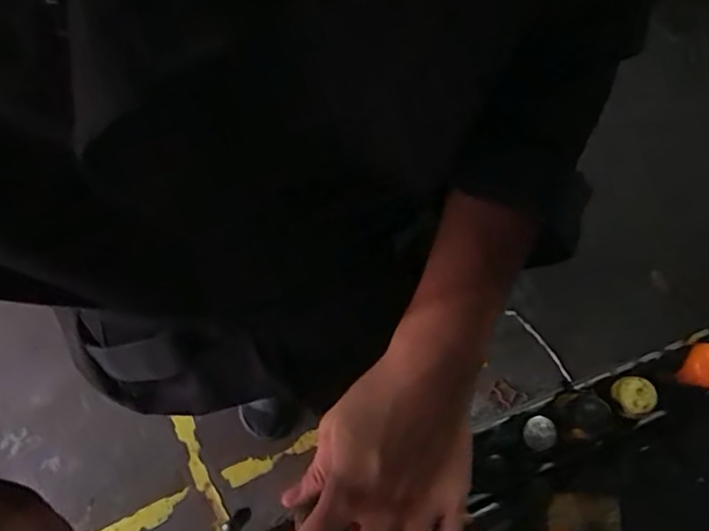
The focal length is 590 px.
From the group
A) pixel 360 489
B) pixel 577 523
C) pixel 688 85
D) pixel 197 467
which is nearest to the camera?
pixel 360 489

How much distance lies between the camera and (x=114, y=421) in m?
1.355

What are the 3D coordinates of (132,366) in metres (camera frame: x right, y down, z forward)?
(-0.156, 0.072, 0.424)

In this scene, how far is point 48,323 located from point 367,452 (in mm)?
1301

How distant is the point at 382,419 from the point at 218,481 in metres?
1.118

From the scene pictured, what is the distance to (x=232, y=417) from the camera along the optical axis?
1.372 metres

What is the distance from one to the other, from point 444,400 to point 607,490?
0.518 feet

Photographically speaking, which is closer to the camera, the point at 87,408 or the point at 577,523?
the point at 577,523

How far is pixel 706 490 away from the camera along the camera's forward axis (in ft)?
1.281

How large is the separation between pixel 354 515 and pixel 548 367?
1160 millimetres

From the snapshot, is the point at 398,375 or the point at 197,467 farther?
the point at 197,467

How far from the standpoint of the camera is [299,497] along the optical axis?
35.8cm

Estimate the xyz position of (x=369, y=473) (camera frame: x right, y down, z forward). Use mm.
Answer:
(9, 114, 317)

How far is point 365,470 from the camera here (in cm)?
31.9

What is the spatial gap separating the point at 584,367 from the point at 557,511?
1.028 m

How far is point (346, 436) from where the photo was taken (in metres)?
0.331

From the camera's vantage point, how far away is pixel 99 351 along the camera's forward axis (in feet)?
1.418

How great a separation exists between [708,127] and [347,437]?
1.609 meters

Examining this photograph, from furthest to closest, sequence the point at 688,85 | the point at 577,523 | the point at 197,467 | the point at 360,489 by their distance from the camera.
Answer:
the point at 688,85, the point at 197,467, the point at 577,523, the point at 360,489

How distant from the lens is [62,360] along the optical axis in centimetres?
140.2

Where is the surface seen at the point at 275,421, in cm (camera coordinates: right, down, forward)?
(-17.1, 34.5, 130.2)

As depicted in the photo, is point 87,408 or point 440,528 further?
point 87,408

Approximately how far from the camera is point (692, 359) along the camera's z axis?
0.373 m
